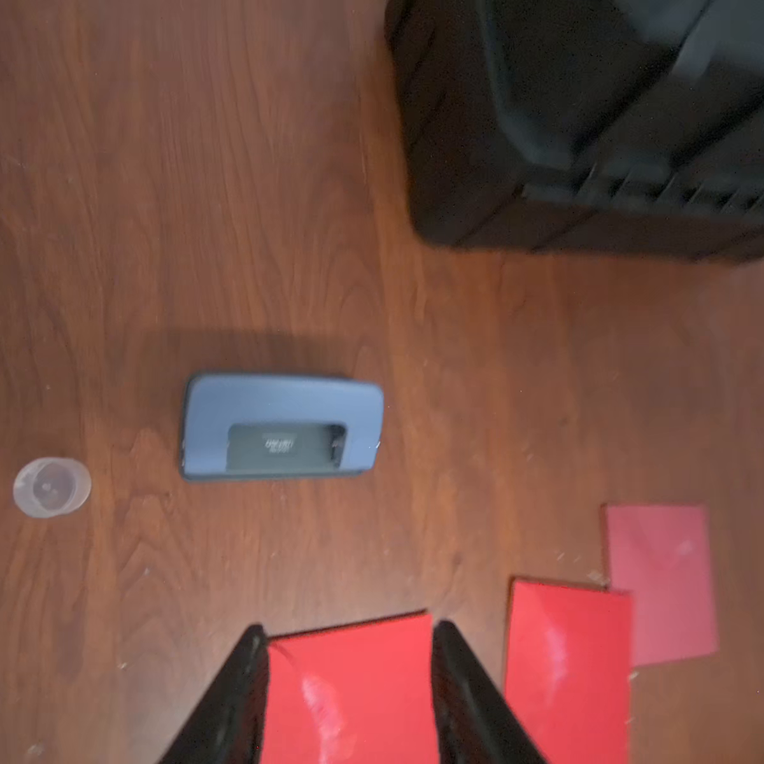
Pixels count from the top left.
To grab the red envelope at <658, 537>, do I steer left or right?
Right.

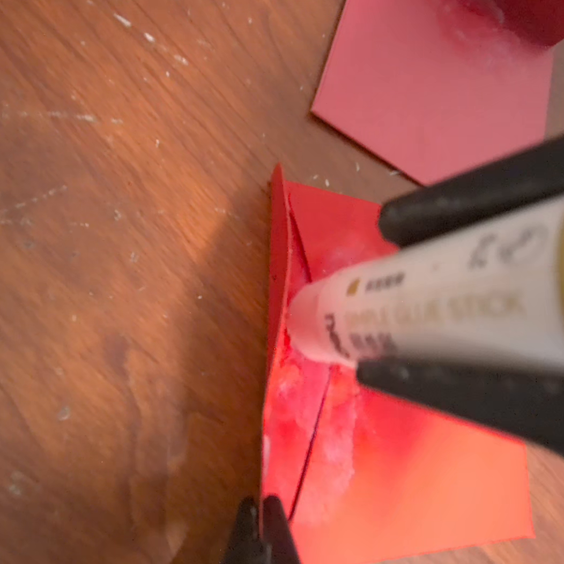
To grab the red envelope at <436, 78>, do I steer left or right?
Right.

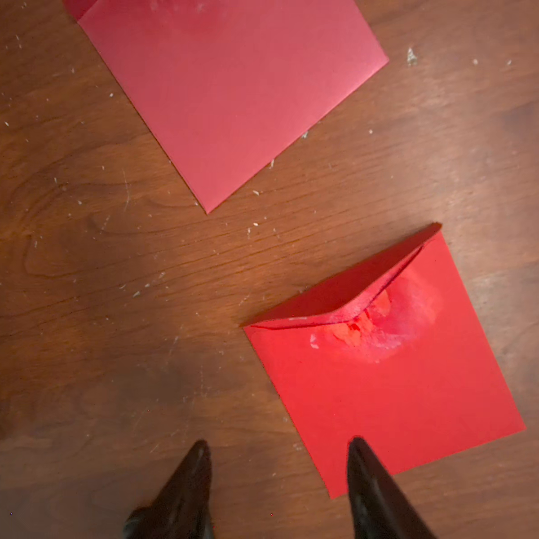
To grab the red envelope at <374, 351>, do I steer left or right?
Right.

